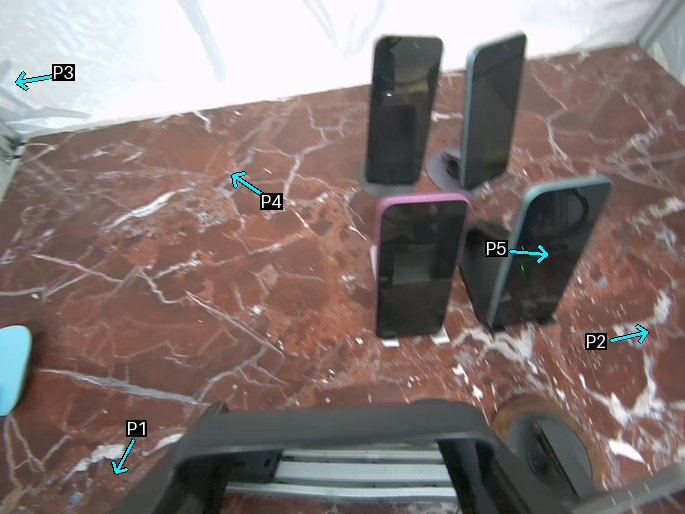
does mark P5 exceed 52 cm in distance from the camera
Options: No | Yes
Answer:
No
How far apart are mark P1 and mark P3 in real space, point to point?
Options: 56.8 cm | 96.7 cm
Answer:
56.8 cm
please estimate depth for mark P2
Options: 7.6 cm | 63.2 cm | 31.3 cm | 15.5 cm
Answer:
31.3 cm
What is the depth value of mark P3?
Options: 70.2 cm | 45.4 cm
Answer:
45.4 cm
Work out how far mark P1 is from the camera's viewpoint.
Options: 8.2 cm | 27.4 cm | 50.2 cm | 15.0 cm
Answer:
27.4 cm
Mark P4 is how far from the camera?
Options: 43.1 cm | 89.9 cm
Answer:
43.1 cm
